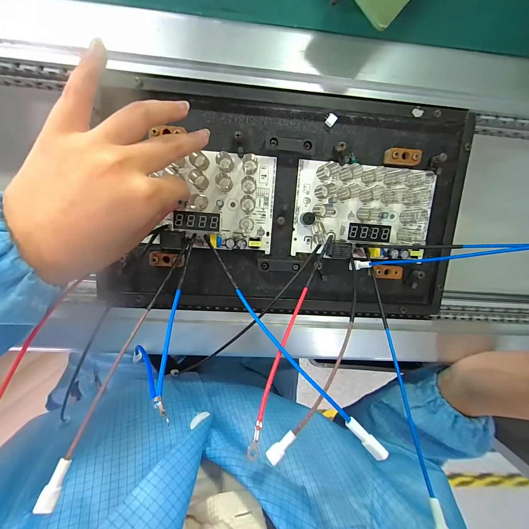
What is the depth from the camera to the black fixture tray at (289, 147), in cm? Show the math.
Edge pixels: (95, 116), (470, 133)
True size parallel to the image plane ≈ 35.8 cm
Size in the image = √((470 − 95)² + (133 − 116)²) = 375 px
Focal length ≈ 260 px
Depth = focal length × true size ÷ size in the image = 260 × 35.8 ÷ 375 = 24.8 cm
